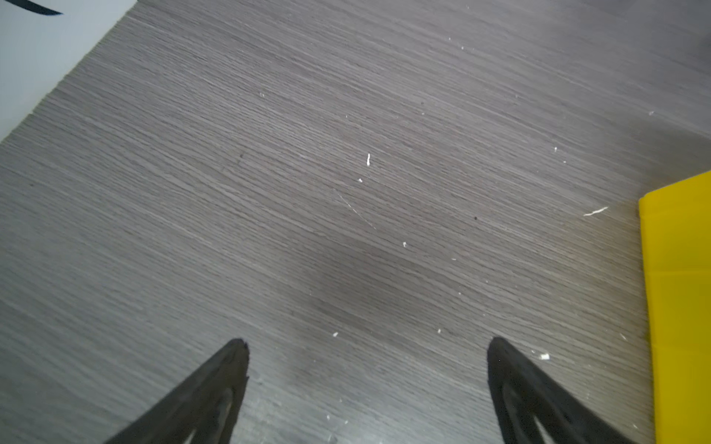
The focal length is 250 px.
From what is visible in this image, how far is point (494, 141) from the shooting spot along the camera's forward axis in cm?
20.9

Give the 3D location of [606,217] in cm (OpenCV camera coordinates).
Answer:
(19.6, 0.1, 19.6)

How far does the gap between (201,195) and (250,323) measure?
9.2cm

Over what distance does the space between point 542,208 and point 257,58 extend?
264mm

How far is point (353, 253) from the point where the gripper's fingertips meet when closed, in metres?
0.085

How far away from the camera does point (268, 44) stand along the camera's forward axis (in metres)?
0.222

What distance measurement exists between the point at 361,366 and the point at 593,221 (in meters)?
0.205

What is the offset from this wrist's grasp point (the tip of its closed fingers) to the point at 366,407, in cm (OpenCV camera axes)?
(0.5, 5.8, 5.6)

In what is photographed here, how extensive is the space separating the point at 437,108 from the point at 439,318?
16.0 cm

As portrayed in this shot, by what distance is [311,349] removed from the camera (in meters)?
0.156

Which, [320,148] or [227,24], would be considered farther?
[227,24]

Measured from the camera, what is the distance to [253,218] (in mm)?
177

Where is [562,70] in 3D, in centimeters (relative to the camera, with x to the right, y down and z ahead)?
(19.5, -13.0, 23.8)

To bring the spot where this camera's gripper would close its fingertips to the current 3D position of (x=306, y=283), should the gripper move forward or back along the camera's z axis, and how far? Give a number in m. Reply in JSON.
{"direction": "forward", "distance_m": 0.073}

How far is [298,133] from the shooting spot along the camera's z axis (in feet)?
0.651

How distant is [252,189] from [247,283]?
0.206 ft

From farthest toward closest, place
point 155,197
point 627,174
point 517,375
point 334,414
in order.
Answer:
point 627,174, point 155,197, point 334,414, point 517,375

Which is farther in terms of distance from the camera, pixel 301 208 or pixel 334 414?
pixel 301 208

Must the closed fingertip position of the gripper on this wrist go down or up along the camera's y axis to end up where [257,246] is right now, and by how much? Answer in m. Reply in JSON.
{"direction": "up", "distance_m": 0.031}

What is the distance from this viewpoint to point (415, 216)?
18.6cm

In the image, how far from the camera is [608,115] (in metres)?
0.226

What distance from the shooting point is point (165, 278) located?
0.162m

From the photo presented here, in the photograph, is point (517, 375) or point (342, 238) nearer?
point (517, 375)

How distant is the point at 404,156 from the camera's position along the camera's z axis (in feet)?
0.654

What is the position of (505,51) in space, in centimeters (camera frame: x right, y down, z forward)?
(14.1, -14.8, 23.9)

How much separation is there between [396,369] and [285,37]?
0.879 feet

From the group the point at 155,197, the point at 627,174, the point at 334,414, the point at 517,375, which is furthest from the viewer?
the point at 627,174
